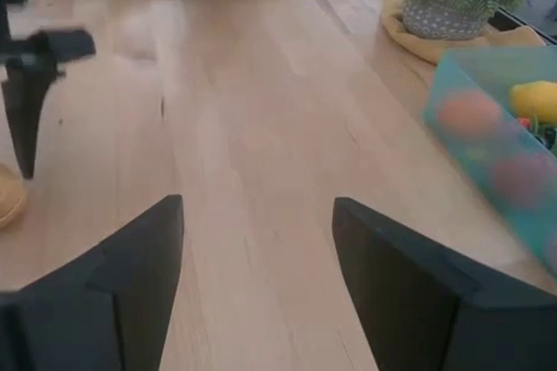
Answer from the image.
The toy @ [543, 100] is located 392 mm from the end effector's fingertips.
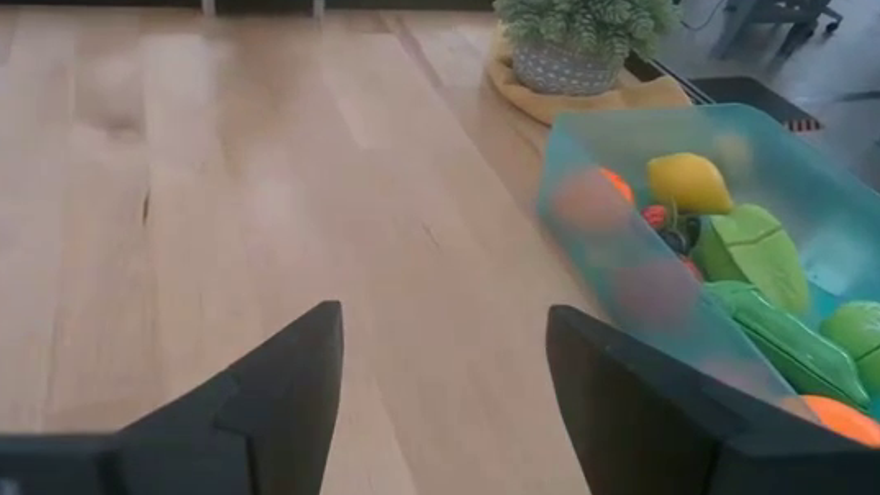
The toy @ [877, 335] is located 300 mm from the end effector's fingertips.
